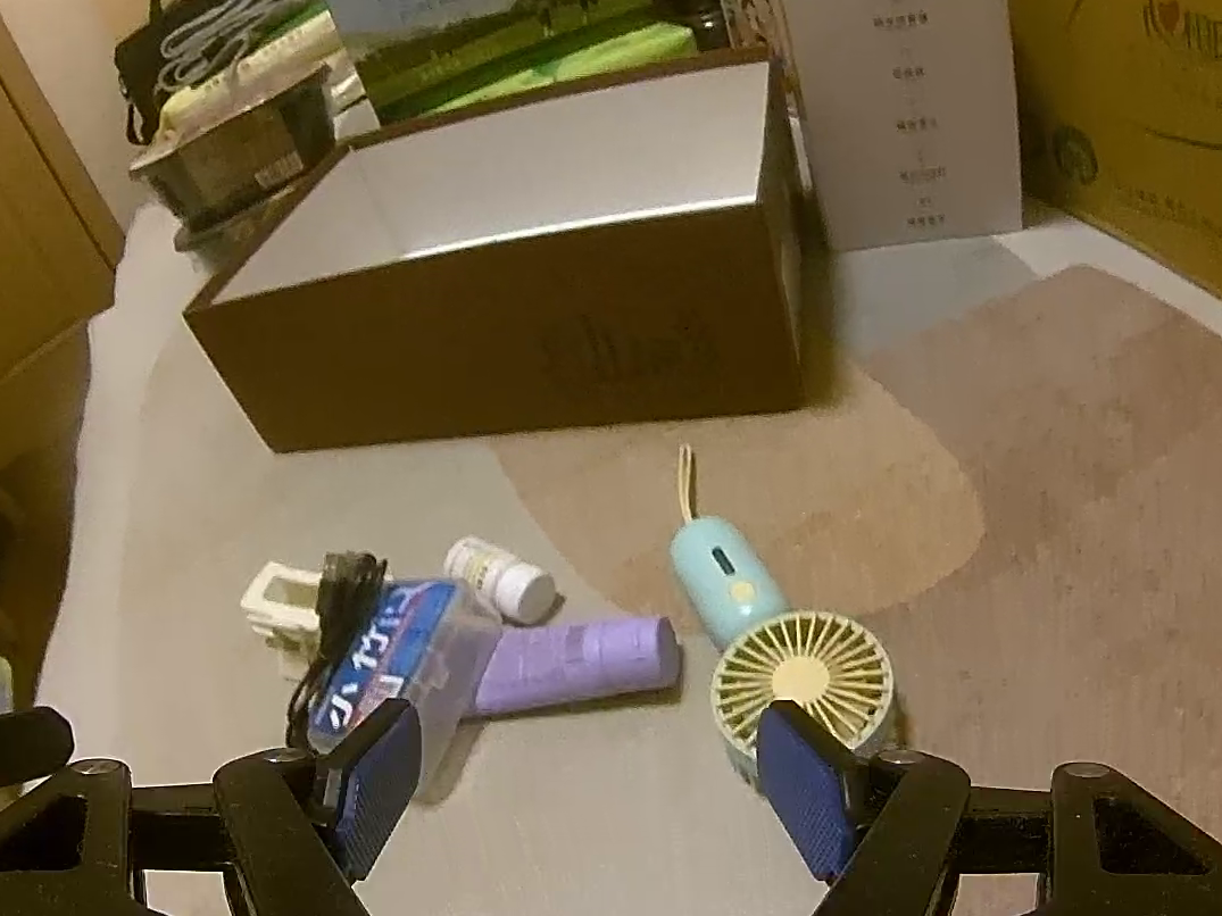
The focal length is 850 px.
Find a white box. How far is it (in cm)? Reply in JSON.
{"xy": [890, 17], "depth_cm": 39.3}
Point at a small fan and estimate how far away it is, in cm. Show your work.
Position in the image: (815, 658)
Edge pixels: (714, 713), (889, 662)
Apparent size = √((889 - 714)² + (713 - 662)²) = 182 px
Real size ≈ 6.3 cm
Distance = focal length × real size / apparent size = 850 × 6.3 / 182 = 29.4 cm
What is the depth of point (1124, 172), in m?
0.41
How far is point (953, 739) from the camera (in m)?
0.28
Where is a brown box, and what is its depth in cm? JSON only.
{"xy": [581, 252], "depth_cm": 37.5}
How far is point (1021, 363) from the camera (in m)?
0.40
